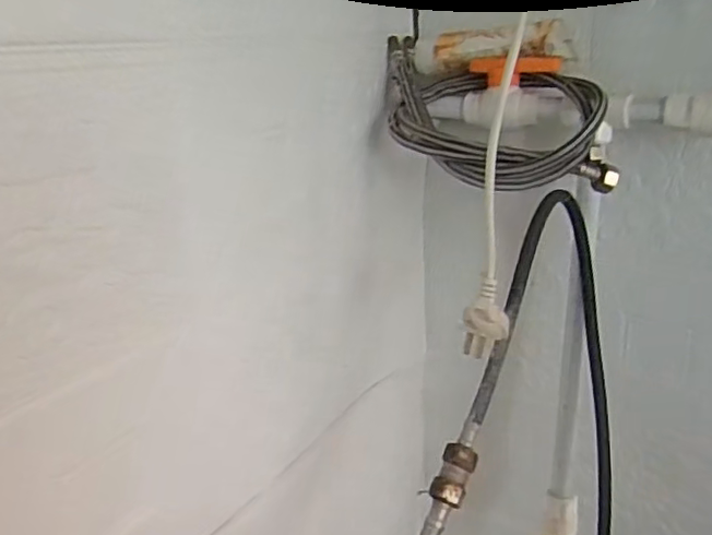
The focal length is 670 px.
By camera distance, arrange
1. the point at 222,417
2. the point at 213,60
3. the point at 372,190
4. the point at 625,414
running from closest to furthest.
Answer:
1. the point at 213,60
2. the point at 222,417
3. the point at 372,190
4. the point at 625,414

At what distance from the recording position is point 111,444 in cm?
42.6

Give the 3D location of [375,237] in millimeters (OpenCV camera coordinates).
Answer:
(19, -31, 682)

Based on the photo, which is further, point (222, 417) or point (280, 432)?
point (280, 432)

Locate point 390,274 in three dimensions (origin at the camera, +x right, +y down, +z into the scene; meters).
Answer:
(0.037, 0.008, 0.717)

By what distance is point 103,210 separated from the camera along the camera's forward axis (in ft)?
1.303

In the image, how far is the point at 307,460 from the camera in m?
0.640

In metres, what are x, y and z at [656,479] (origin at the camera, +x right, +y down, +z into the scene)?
(0.338, 0.239, 0.752)

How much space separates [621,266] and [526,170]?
22.2cm

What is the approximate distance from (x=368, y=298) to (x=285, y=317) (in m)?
0.137

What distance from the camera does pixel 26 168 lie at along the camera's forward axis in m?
0.346

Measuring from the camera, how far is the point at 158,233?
43.6 centimetres

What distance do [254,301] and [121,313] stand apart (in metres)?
0.128

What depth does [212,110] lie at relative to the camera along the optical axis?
46.3cm

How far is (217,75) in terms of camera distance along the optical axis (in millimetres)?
464

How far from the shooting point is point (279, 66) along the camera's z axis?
0.520m

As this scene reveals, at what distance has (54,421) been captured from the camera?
0.387 m

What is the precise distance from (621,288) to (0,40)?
0.617m

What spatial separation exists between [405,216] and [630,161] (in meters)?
0.233

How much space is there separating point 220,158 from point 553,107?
333 mm

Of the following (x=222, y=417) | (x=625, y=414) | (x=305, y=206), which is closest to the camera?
(x=222, y=417)

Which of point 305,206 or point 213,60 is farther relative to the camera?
point 305,206

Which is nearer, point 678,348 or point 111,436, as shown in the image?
point 111,436
